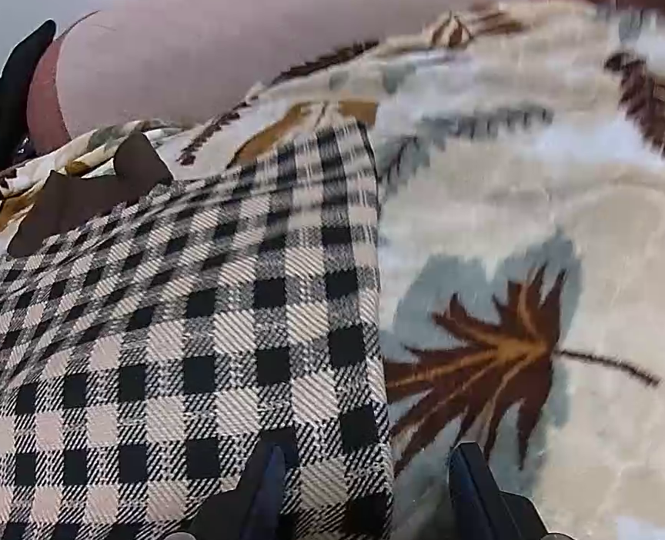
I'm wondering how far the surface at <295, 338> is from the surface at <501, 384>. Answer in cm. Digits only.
7.6

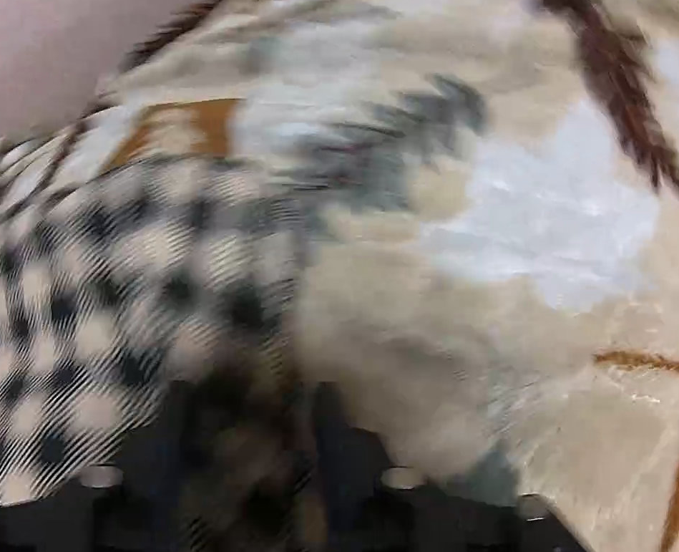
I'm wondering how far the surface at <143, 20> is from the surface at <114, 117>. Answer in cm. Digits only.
12.1

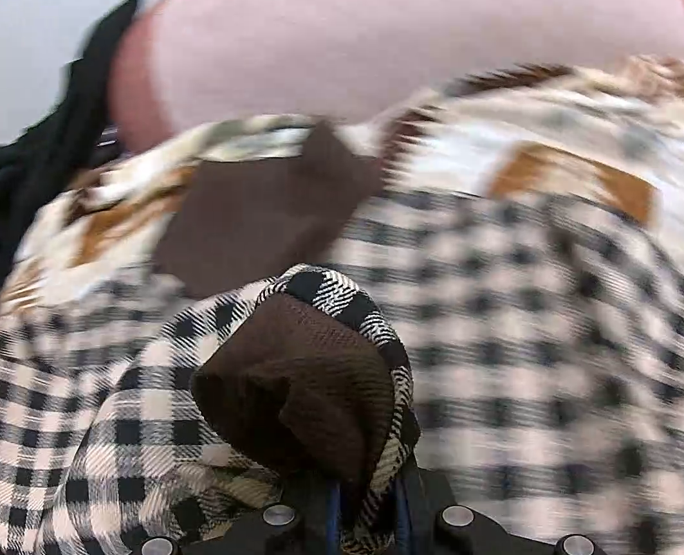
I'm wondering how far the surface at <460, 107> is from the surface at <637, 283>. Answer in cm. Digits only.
24.8

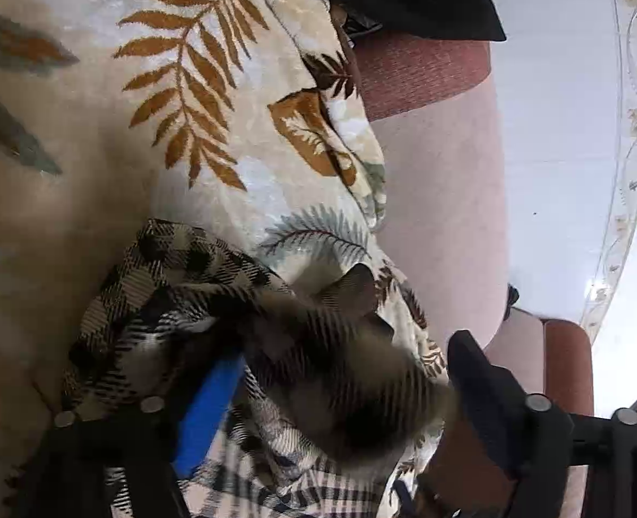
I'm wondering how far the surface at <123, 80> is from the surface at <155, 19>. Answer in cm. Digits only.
4.5

